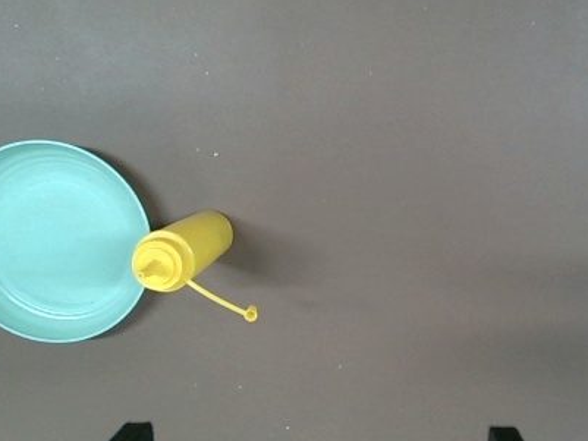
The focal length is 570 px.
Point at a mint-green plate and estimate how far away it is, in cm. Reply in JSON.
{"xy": [46, 223], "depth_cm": 55.8}
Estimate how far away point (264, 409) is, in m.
0.596
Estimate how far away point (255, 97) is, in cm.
54.2
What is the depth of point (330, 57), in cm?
53.7
